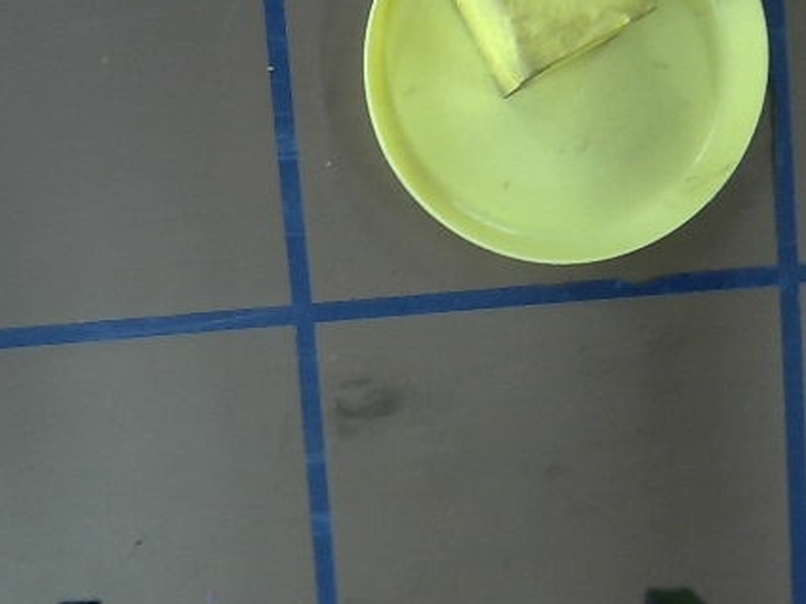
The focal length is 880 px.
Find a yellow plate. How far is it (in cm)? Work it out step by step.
Position in the image: (574, 170)
Edge pixels: (364, 60), (766, 60)
Size in pixels = 766 - 364 = 402 px
Actual size ~ 18.8 cm
Depth = focal length * actual size / size in pixels = 880 * 18.8 / 402 = 41.2 cm
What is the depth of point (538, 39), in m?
0.365
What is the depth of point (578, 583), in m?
0.447
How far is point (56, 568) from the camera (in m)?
0.449
